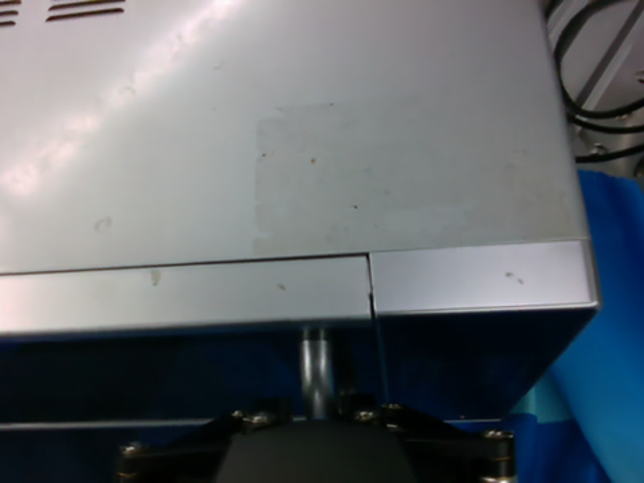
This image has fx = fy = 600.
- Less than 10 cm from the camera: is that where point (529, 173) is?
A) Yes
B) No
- B)
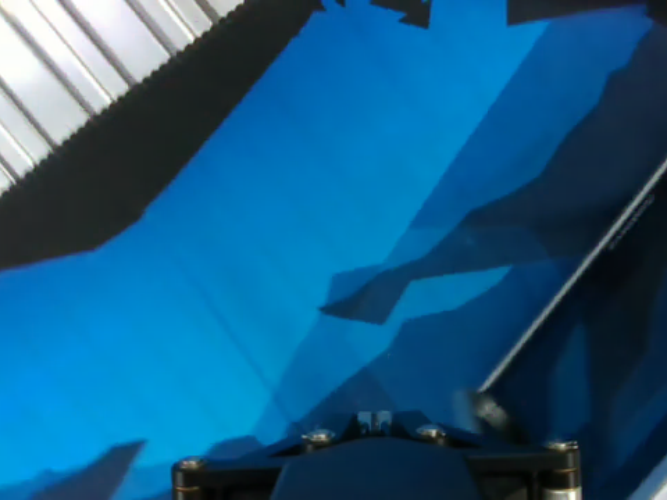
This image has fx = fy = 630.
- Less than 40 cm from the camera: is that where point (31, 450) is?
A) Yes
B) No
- B)
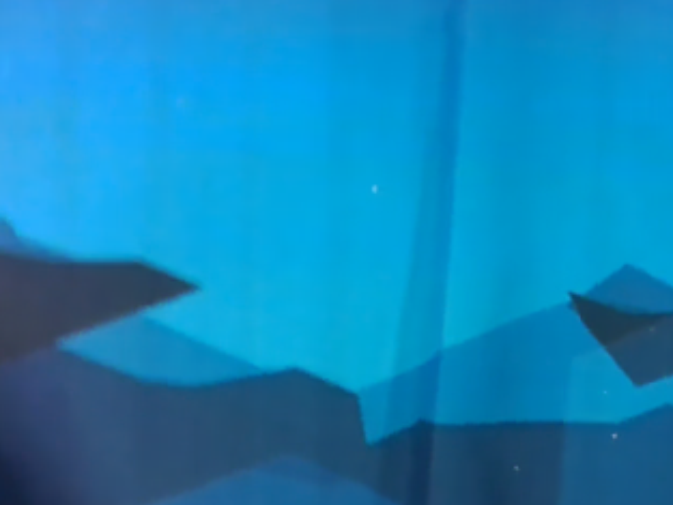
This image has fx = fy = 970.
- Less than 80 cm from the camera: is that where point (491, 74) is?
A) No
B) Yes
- B)
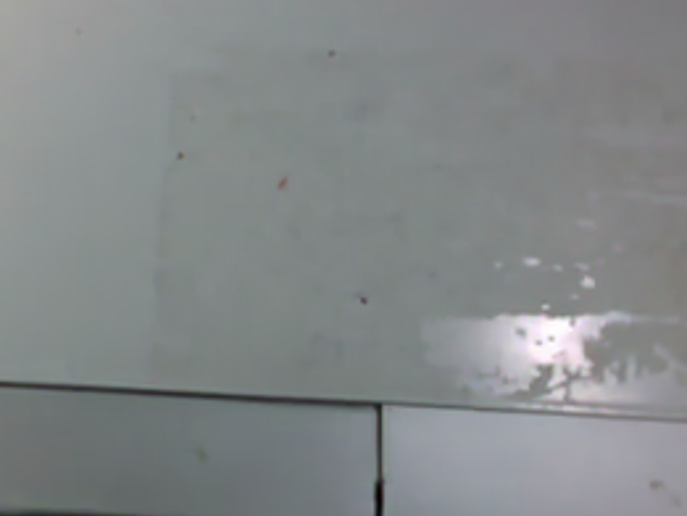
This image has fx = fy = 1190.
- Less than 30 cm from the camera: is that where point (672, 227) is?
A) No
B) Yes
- B)
